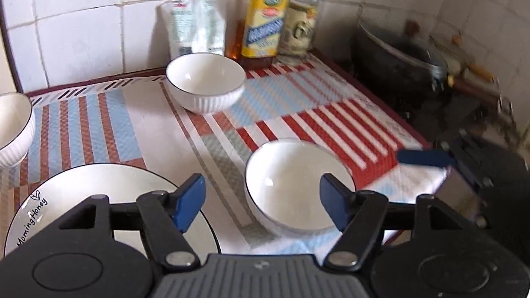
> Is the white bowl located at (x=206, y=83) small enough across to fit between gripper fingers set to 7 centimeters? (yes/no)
No.
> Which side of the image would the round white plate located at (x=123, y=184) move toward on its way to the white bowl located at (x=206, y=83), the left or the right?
right
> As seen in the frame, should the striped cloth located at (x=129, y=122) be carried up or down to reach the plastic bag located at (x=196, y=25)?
up
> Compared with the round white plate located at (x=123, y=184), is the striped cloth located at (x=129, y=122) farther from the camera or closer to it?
farther
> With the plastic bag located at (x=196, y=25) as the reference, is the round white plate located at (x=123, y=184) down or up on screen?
down
